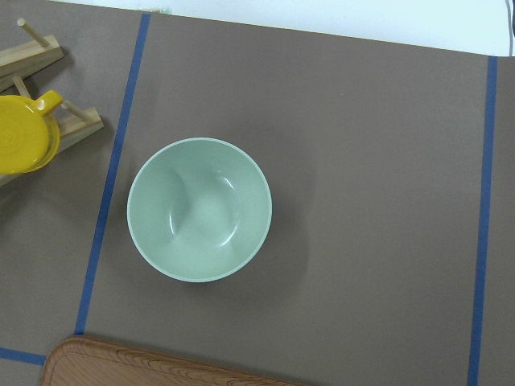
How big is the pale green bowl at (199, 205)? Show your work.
Actual size ≈ 13.3 cm
Opposite edges: (199, 137), (199, 281)
Size in pixels = 281 − 137 = 144 px
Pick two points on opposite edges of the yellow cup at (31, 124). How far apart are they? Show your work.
Actual size ≈ 6.3 cm
Opposite edges: (31, 99), (31, 170)
Size in pixels = 170 − 99 = 71 px
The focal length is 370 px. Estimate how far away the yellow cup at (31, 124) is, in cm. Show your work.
Distance = focal length × actual size / size in pixels = 370 × 6.3 / 71 = 32.8 cm
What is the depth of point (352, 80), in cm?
41.9
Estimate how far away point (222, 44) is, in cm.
42.9
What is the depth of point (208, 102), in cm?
41.9
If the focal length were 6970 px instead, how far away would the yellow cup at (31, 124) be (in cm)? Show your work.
Distance = focal length × actual size / size in pixels = 6970 × 6.3 / 71 = 618.5 cm
